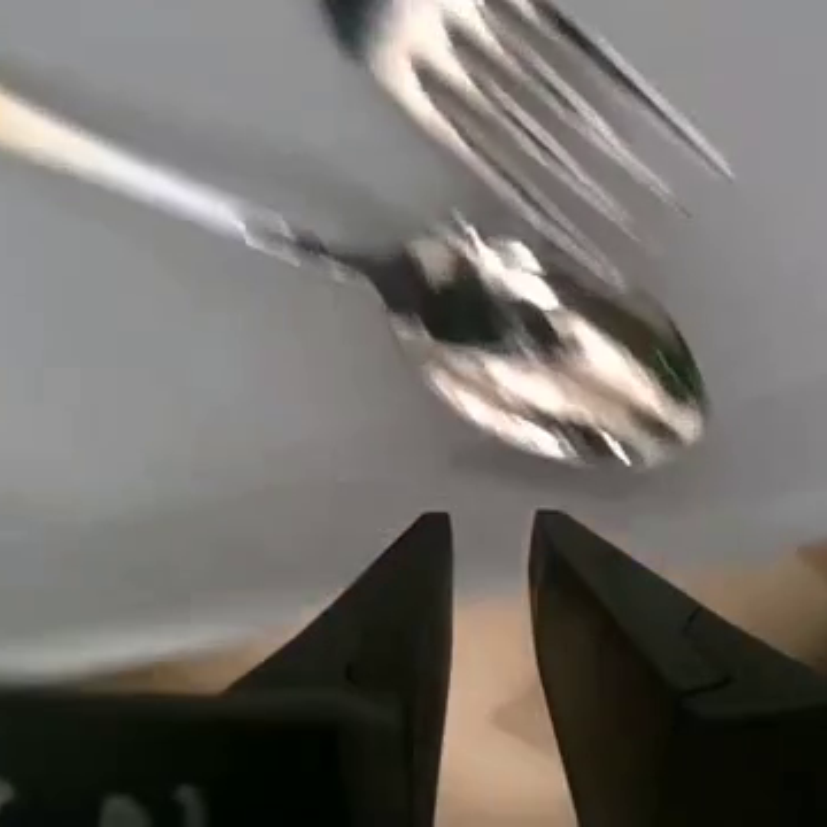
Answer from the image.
Input: Relative to the gripper, is the spoon seen at [561, 371] on the left? Write 1 for yes and 0 for no.
Output: 0
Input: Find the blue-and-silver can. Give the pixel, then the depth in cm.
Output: I can't spot any blue-and-silver can.
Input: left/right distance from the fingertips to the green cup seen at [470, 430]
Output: I can't tell, because I don't see any green cup.
Input: How much left-right adjustment before the fingers are lined up with the fork seen at [515, 81]?
Output: right: 0.4 centimetres
